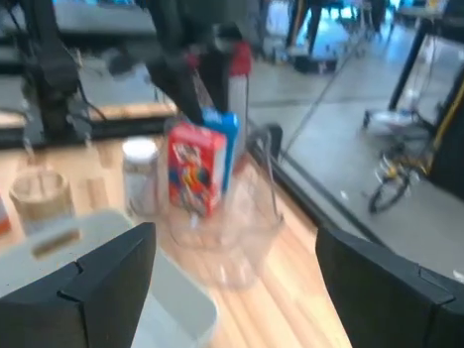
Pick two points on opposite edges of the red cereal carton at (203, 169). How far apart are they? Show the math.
True span ≈ 8.3 cm
Opposite edges: (169, 169), (224, 169)
Apparent span = 224 − 169 = 55 px
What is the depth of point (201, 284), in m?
0.396
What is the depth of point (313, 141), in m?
2.635
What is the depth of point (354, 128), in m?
2.917
